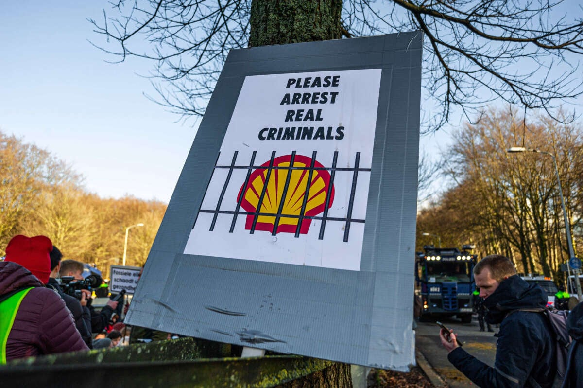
Q1. Give an estimate of the distance between the red knit hat located at [31, 254] and the camera located at [79, 285].
A1. 1.8 meters

Q2. Which is the more distant of the person holding camera located at [71, 300] and the red knit hat?
A2. The person holding camera

